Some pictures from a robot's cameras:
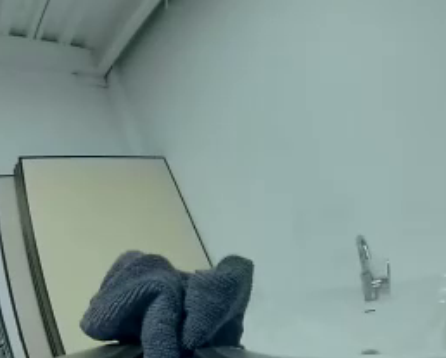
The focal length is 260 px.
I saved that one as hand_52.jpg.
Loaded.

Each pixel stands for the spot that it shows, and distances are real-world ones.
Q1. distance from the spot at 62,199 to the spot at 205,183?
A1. About 791 millimeters apart.

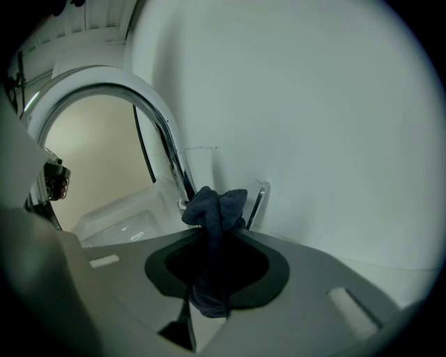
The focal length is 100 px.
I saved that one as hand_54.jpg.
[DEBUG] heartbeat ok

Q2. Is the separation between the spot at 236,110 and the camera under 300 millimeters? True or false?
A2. true

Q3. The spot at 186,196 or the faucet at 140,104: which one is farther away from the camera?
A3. Looks like the spot at 186,196.

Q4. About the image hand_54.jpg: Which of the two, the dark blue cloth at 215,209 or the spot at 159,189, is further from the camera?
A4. The spot at 159,189 is the more distant one.

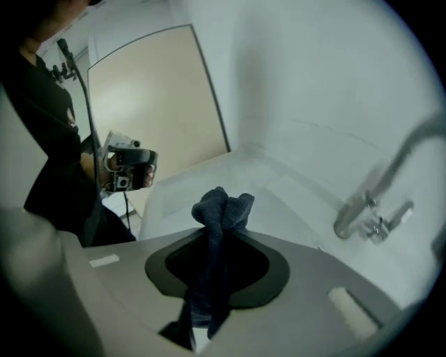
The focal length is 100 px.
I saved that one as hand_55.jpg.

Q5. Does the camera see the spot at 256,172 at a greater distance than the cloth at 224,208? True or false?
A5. true

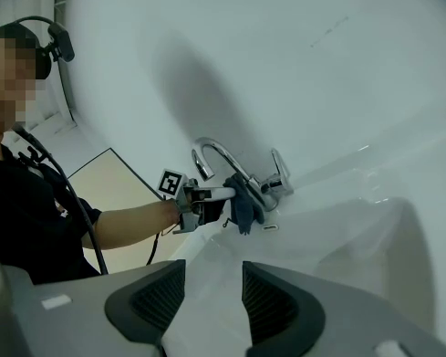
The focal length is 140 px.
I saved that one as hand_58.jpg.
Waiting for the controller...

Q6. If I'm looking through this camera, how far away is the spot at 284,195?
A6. Somewhere near 365 millimeters.

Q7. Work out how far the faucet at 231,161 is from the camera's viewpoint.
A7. Close to 351 millimeters.

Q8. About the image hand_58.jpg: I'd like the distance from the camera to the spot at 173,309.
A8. Roughly 66 millimeters from the viewpoint.

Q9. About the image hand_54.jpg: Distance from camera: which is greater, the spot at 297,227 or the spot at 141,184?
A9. The spot at 141,184 is farther.

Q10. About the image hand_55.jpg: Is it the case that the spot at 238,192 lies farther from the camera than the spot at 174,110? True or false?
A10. false

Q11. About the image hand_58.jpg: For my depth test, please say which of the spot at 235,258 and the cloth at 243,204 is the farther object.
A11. The spot at 235,258 is farther.

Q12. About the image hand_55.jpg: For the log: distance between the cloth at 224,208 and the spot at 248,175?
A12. Estimated: 278 millimeters.

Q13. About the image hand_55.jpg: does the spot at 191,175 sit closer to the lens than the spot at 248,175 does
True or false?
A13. false

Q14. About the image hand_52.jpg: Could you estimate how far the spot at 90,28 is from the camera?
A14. I'd estimate 1821 millimeters.

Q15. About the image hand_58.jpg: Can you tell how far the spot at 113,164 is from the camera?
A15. I'd estimate 1010 millimeters.

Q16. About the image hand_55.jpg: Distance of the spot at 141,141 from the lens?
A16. Roughly 621 millimeters.

